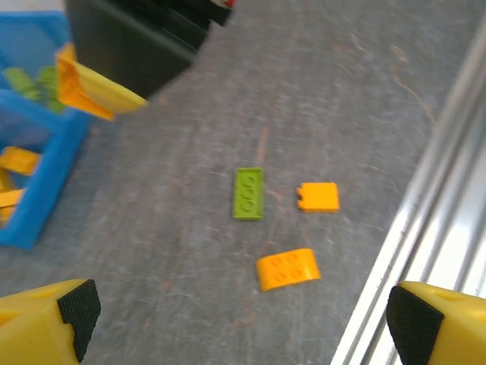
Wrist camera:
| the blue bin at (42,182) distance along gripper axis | 25 cm |
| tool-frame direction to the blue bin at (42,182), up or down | down |
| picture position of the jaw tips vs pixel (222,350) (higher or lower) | higher |
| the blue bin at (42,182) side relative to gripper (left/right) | left |
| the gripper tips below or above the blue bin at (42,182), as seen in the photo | below |
